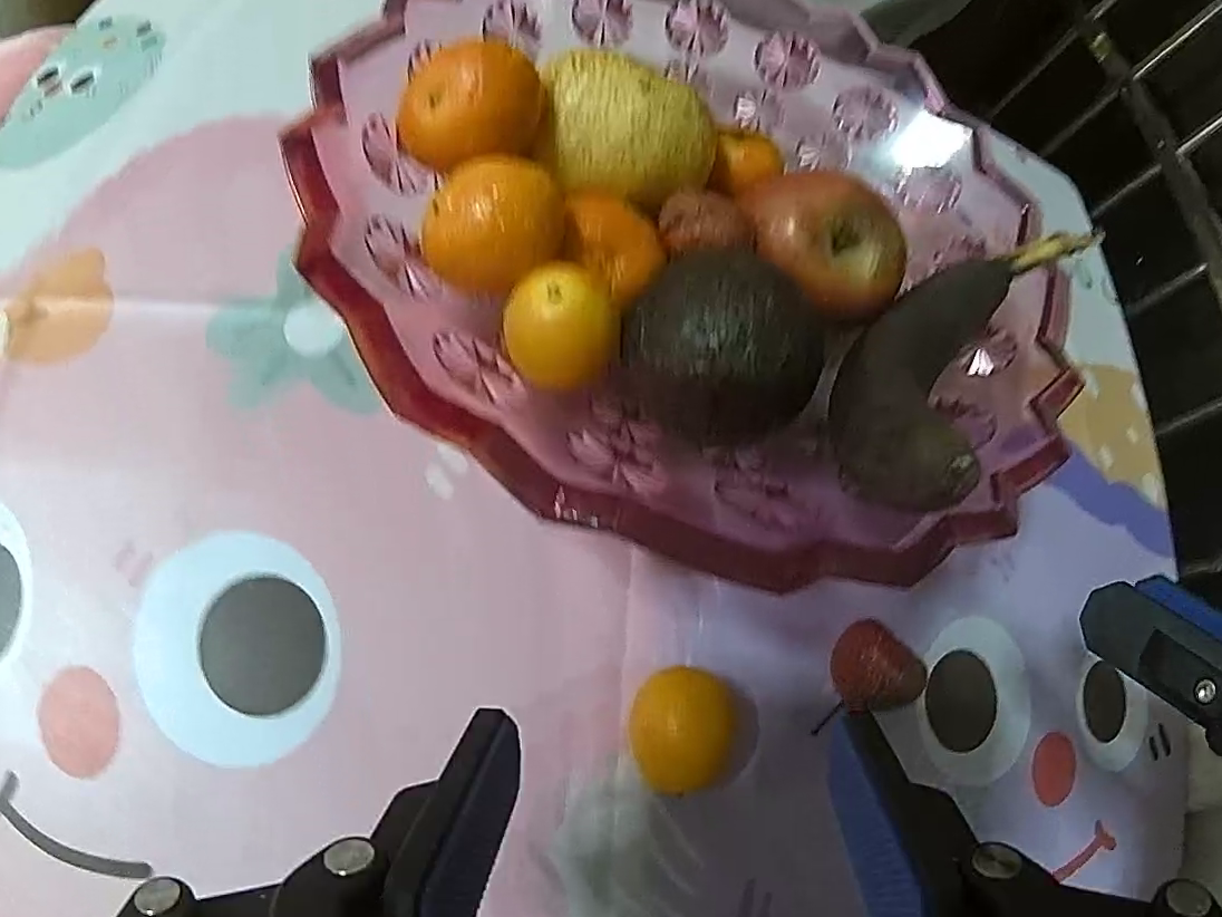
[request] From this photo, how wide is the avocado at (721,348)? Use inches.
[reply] About 2.0 inches across.
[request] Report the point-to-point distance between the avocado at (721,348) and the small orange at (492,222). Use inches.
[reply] Straight line: 2.7 inches.
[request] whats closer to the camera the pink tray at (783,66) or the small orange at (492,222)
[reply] The small orange, by the look of it.
